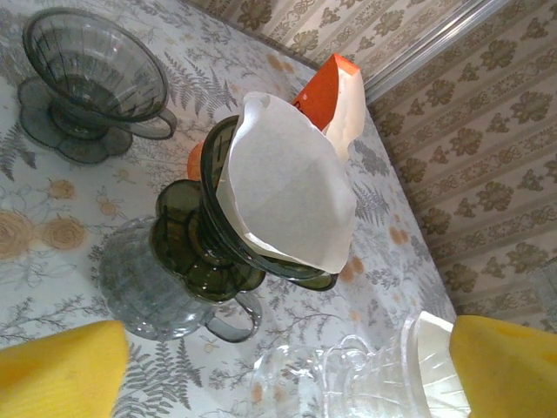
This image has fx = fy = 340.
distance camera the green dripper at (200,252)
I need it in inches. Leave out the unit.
9.1

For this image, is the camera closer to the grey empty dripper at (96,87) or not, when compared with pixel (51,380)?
No.

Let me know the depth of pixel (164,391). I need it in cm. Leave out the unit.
27.1

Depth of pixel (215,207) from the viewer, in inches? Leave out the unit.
6.4

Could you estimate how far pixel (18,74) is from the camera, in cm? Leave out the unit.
29.9

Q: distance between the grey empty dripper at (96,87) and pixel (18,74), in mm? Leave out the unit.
67

